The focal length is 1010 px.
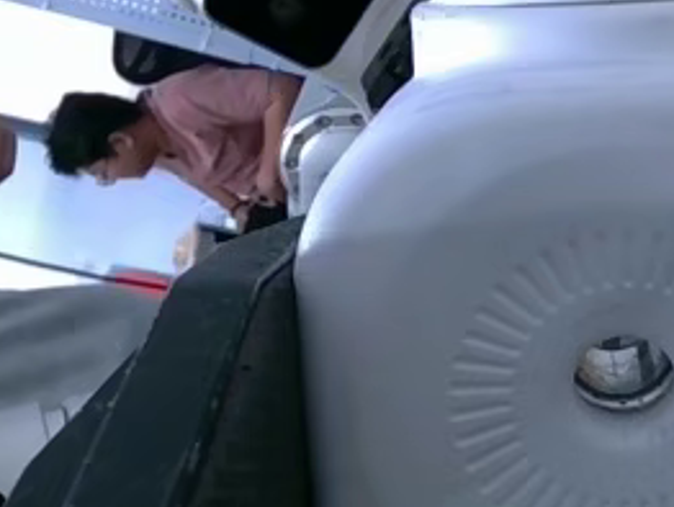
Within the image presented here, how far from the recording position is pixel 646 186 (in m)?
0.08

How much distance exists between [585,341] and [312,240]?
24mm

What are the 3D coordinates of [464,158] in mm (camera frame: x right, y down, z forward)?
(10, -7, 79)

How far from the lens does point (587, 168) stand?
0.250 ft

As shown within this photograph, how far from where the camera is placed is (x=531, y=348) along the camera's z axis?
82 millimetres

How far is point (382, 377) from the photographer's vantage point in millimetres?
85

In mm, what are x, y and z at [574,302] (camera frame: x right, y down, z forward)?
(19, 4, 80)

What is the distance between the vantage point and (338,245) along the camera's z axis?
3.28 inches

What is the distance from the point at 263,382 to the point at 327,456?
1.3 cm

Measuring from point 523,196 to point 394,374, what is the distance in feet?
0.06

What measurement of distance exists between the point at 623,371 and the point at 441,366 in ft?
0.05

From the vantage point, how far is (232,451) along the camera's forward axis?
7.1cm

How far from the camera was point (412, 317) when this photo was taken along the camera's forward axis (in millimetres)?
82

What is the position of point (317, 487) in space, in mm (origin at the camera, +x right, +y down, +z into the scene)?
(-1, 20, 91)

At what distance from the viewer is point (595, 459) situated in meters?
0.09

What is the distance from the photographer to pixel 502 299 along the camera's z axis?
0.08m
